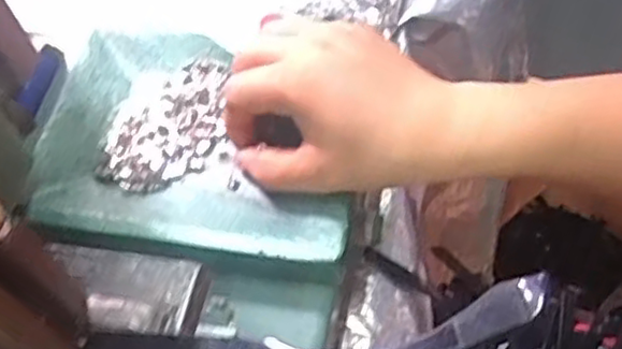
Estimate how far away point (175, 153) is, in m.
0.429
